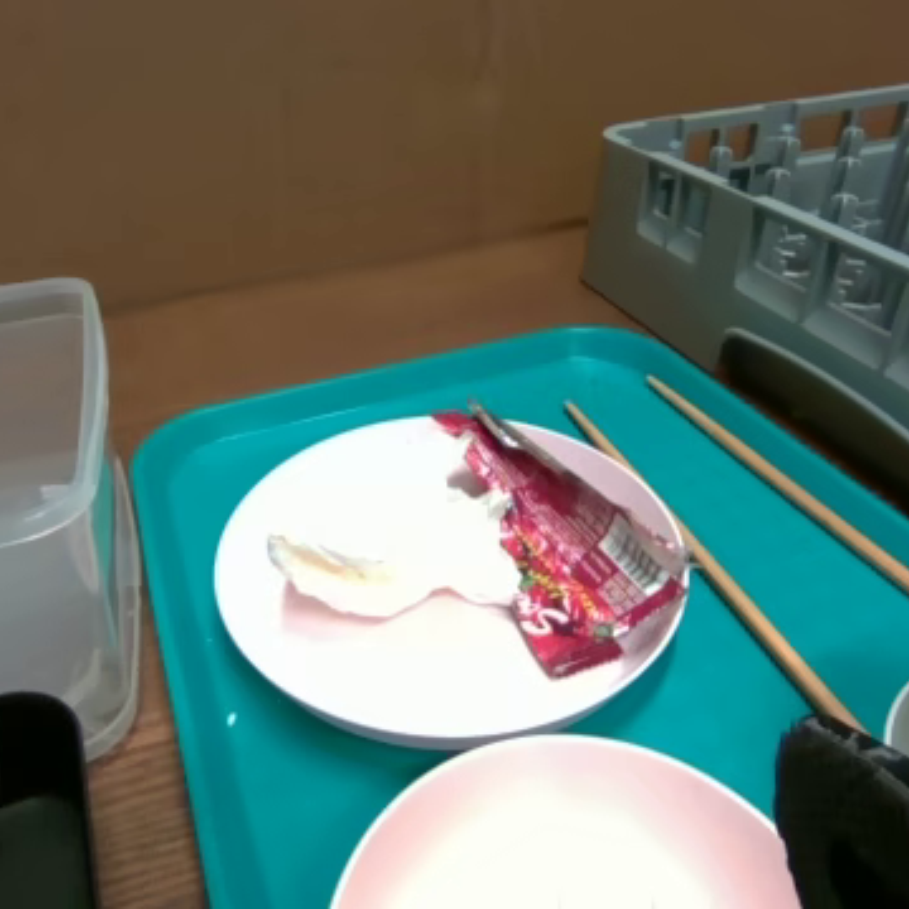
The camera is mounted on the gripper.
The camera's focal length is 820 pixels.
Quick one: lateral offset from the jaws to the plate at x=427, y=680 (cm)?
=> right 1.5 centimeters
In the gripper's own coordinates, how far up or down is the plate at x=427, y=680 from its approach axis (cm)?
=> down 13.4 centimeters
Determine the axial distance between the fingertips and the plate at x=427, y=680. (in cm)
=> around 16.3 centimeters
